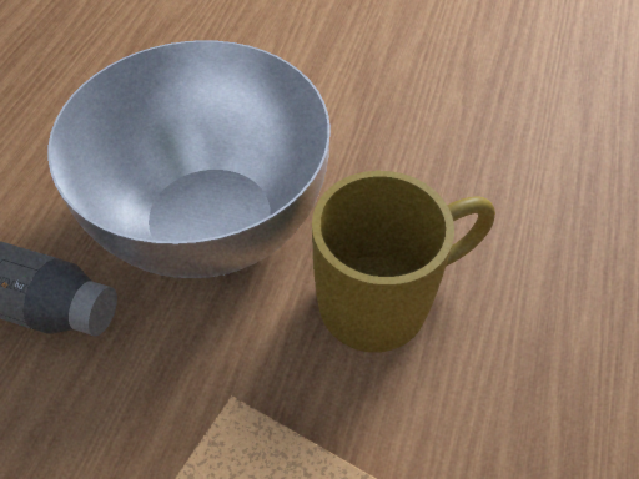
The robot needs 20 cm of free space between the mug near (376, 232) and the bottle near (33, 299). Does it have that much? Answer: no
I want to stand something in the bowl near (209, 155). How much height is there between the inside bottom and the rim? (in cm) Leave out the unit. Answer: 8
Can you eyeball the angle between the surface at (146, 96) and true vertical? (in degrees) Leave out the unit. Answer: 14
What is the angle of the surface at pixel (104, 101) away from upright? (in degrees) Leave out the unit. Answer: 6
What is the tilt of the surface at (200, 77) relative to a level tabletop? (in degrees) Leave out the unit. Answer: 78
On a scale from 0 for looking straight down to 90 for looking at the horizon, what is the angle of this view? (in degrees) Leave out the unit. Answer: 35
